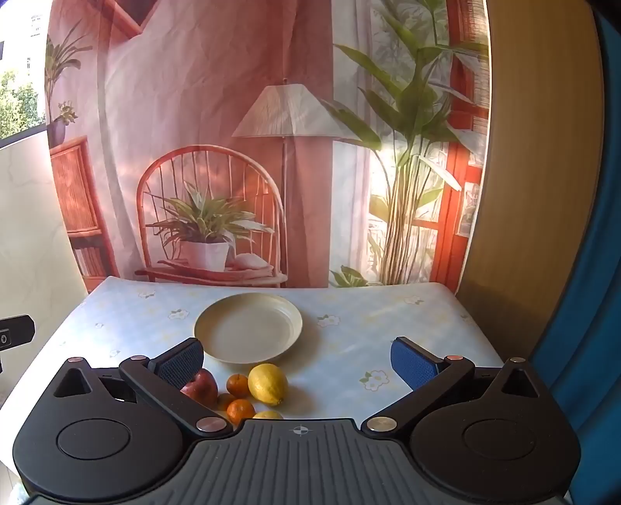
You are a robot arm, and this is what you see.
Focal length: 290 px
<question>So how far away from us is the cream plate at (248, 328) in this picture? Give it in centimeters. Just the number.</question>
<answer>52.8</answer>
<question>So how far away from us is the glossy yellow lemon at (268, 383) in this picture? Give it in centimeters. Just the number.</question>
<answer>36.4</answer>
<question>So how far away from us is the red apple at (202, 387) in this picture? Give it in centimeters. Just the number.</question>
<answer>35.1</answer>
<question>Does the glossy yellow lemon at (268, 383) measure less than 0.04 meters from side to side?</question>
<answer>no</answer>
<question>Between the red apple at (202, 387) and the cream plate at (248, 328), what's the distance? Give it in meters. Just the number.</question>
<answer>0.188</answer>
